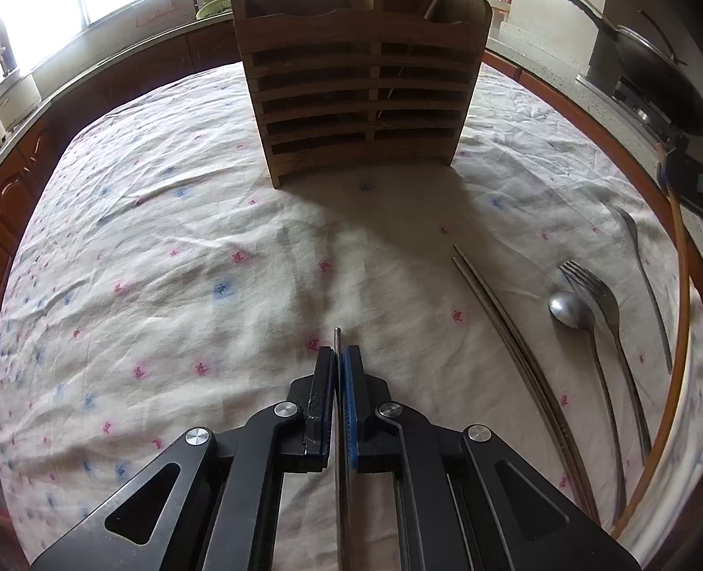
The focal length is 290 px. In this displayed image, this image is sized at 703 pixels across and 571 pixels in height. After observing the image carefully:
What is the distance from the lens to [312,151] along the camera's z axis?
0.559 ft

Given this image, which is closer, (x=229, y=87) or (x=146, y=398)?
(x=146, y=398)

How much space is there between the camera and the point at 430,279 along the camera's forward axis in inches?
6.01

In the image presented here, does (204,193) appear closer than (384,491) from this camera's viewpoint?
No

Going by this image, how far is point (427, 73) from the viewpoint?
13.6 cm

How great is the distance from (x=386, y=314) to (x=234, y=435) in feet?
0.307

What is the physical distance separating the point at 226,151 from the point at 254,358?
17.7 cm

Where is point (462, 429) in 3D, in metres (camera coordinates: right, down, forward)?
(0.052, 0.066, 0.115)

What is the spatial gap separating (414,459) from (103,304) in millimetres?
191

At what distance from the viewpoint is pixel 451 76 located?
13.9 centimetres

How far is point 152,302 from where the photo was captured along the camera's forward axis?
138 mm

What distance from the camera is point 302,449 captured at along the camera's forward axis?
66 millimetres

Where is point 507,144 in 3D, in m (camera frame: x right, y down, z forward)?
(0.157, -0.138, 0.231)

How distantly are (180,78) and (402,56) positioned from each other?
49.86 inches

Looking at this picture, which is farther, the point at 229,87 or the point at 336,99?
the point at 229,87

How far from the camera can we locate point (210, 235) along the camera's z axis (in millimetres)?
162

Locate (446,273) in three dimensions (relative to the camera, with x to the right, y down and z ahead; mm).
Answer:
(53, -7, 155)

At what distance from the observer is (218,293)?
0.469 feet

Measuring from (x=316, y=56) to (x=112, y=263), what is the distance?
185 mm

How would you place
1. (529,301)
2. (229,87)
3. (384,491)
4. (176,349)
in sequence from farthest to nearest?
(229,87)
(529,301)
(176,349)
(384,491)

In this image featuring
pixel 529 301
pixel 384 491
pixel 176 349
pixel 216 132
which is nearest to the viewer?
pixel 384 491

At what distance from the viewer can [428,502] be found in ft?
0.147

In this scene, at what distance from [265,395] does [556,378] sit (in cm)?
15.4
